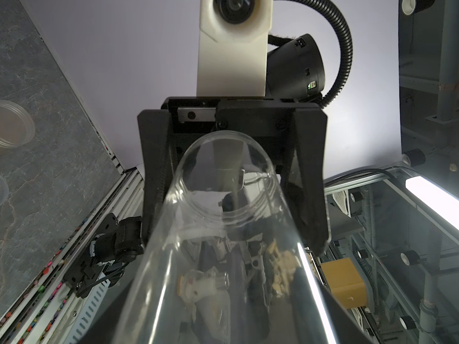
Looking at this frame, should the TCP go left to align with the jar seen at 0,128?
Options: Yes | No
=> Yes
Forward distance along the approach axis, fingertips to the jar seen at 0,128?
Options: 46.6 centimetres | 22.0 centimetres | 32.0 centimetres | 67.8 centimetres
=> 22.0 centimetres
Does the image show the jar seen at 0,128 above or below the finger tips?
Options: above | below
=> above
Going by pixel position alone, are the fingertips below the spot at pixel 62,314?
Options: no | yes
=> no
